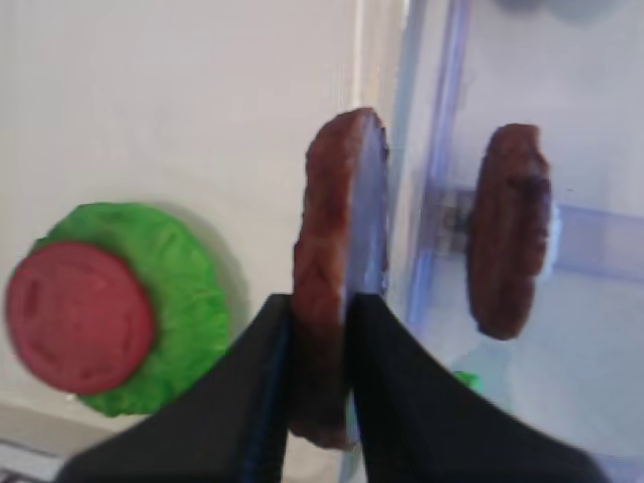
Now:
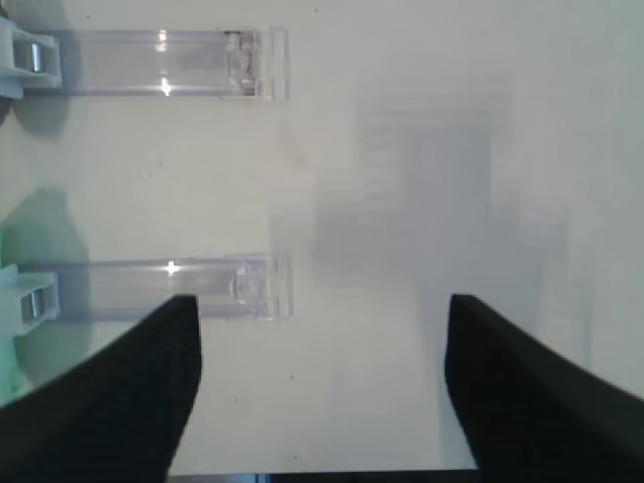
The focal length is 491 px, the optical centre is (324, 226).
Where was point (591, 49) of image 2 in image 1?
out of view
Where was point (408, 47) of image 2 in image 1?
out of view
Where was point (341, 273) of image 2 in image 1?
out of view
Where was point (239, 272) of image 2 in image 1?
out of view
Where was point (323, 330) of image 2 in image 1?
out of view
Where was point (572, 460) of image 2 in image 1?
on the gripper
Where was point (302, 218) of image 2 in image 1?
out of view
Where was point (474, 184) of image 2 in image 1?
out of view
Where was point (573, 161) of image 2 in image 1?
out of view
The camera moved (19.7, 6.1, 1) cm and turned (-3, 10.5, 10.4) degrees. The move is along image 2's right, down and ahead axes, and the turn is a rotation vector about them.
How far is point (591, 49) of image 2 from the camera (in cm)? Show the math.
Same point in image 1: out of view, so can't triangulate
Depth ≈ 27.4 cm
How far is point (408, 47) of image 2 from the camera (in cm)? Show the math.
Same point in image 1: out of view, so can't triangulate
Depth ≈ 27.0 cm
